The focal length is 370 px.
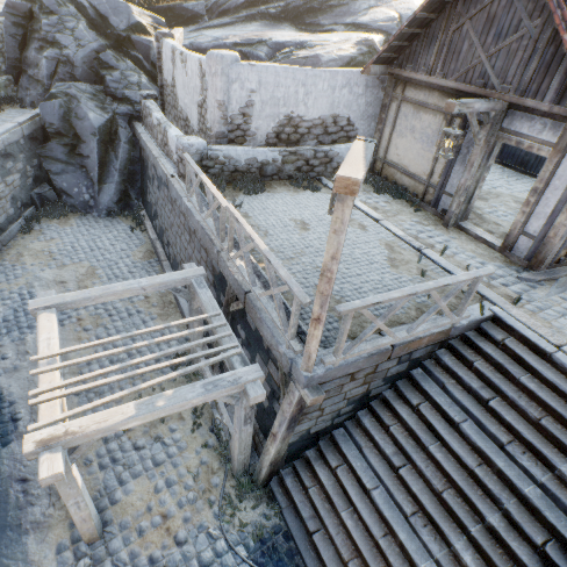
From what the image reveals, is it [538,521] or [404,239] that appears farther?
[404,239]

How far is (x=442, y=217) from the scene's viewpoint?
33.4 ft

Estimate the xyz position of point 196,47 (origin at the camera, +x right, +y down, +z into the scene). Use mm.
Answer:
(-4224, -11425, 17312)

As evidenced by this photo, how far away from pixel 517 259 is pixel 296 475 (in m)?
6.62

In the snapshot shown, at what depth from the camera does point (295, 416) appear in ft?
20.4

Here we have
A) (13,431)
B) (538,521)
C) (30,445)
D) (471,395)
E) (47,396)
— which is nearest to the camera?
(30,445)

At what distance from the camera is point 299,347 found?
18.5ft

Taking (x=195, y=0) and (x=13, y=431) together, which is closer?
(x=13, y=431)

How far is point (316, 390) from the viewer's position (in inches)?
224

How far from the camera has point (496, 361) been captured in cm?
682

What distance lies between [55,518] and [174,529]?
215 centimetres

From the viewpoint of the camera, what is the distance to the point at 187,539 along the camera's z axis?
648 centimetres

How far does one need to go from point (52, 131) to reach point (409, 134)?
13407mm

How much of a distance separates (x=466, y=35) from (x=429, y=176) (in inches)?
124

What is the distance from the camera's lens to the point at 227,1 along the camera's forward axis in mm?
20625

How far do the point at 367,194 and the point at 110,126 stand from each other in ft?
35.9

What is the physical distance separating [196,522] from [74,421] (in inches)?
135

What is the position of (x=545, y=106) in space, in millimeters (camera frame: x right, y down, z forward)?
(4840, -3324, 7365)

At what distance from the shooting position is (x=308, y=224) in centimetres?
921

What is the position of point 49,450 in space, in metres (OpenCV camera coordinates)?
(-2.92, 2.07, 4.41)

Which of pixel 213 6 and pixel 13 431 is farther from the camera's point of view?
pixel 213 6

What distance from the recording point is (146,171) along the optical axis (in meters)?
14.2

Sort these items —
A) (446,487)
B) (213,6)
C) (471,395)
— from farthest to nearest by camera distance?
(213,6) → (471,395) → (446,487)
